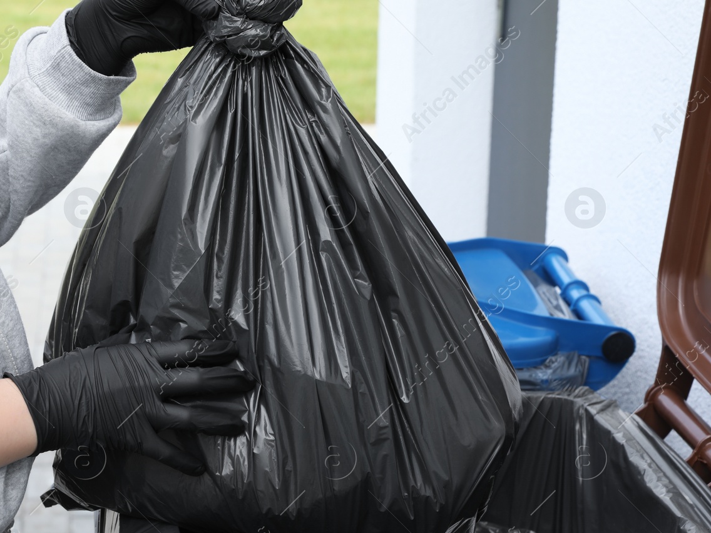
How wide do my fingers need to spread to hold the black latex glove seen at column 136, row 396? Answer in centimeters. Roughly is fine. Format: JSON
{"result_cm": 10}
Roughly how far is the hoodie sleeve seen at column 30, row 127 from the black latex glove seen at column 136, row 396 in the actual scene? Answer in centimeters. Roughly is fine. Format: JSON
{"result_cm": 30}
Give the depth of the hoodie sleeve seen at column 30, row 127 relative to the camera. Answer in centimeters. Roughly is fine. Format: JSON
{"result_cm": 127}
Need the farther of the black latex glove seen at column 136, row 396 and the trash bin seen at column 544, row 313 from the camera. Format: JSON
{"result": "trash bin"}
